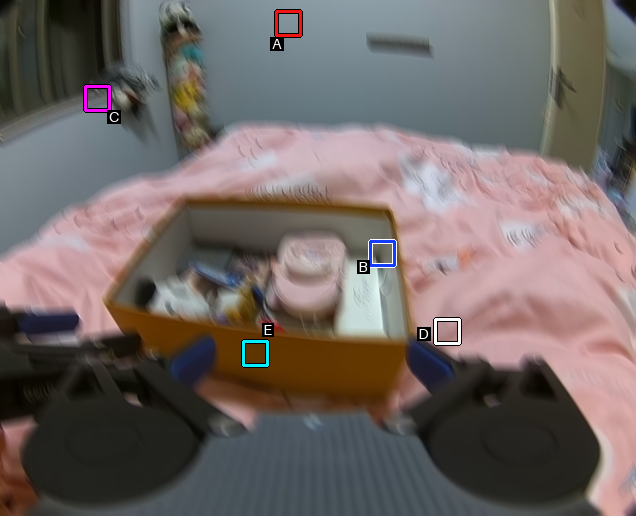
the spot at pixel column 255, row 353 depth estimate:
25.5 centimeters
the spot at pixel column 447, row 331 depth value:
27.4 centimeters
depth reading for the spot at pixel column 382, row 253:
42.5 centimeters
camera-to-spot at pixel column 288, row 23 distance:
149.0 centimeters
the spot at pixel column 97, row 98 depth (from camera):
111.9 centimeters
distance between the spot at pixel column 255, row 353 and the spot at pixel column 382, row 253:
24.8 centimeters
